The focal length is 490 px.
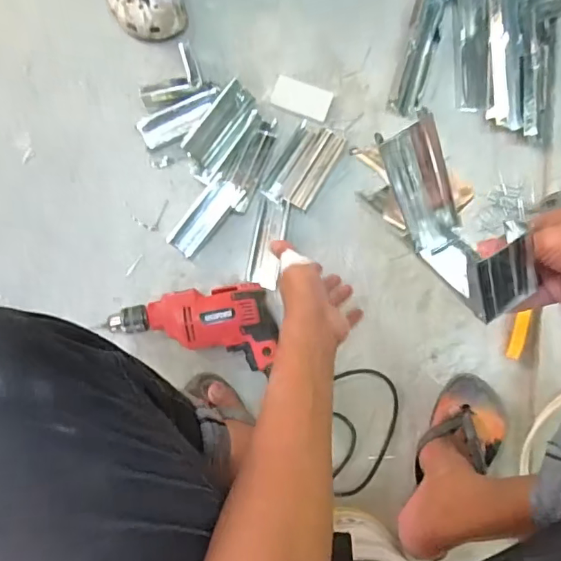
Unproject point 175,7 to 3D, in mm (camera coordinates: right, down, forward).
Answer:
(-166, -430, 776)

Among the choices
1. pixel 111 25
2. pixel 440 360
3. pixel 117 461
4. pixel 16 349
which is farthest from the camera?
pixel 111 25

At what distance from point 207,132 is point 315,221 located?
217 millimetres

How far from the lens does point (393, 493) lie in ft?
2.239

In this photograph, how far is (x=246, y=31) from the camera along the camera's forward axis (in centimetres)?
83.7

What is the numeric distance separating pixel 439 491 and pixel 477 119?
0.566 meters

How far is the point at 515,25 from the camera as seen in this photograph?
0.768 meters

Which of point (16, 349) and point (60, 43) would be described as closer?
point (16, 349)

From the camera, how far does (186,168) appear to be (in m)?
0.769

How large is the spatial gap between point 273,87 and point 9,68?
43.3 cm

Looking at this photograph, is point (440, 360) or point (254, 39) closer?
point (440, 360)

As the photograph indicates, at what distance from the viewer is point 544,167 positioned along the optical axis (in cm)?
77.9

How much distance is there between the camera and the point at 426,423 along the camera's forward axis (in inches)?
27.87

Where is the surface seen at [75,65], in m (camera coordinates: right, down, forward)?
(-0.336, -0.353, 0.805)

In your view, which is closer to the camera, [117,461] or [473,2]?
[117,461]

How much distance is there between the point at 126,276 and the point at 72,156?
21.2 centimetres

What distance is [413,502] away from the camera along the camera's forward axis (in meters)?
0.613

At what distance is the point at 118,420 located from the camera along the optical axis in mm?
314

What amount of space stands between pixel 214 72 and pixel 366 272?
1.331 ft

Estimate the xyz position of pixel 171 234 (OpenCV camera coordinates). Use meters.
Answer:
(-0.169, -0.071, 0.762)

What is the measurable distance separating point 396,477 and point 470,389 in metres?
0.166

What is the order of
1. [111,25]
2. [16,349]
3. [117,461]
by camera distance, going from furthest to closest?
1. [111,25]
2. [117,461]
3. [16,349]

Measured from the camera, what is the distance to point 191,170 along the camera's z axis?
76.8cm
